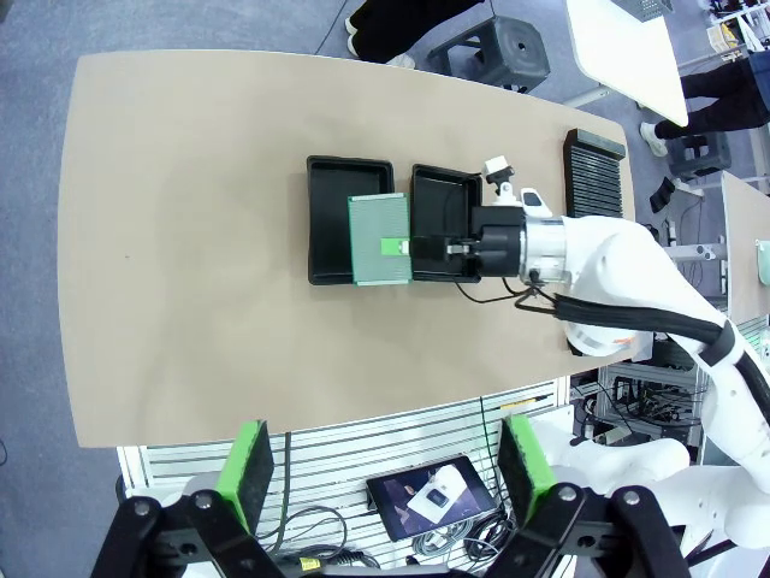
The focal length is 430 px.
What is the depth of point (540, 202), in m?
0.533
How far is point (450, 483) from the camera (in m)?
0.841
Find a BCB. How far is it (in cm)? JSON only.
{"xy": [379, 239], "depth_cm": 55.9}
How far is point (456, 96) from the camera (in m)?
0.741
